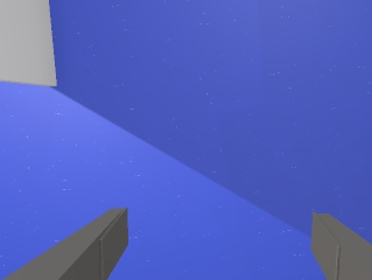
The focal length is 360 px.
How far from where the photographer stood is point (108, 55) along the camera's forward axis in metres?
0.940

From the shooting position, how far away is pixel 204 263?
95.0 centimetres

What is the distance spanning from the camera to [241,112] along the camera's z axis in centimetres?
89.9

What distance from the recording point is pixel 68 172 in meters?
0.986

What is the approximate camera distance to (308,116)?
0.874m

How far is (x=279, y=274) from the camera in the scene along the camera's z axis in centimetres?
92.2

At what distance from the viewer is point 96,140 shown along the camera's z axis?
38.02 inches

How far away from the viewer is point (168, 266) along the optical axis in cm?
96.6

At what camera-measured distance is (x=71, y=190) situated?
3.245 feet
